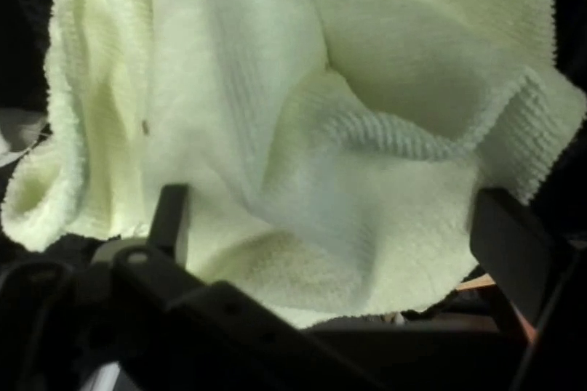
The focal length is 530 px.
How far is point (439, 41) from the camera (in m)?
0.147
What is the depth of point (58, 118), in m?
0.150
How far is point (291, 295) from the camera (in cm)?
16.2
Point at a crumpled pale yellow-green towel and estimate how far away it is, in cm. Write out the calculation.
Pixel: (237, 41)
Opposite edges: (49, 97), (585, 97)
Size in the image = 585 − 49 = 536 px
Actual size ≈ 14.7 cm
Depth = focal length × actual size ÷ size in the image = 530 × 14.7 ÷ 536 = 14.5 cm
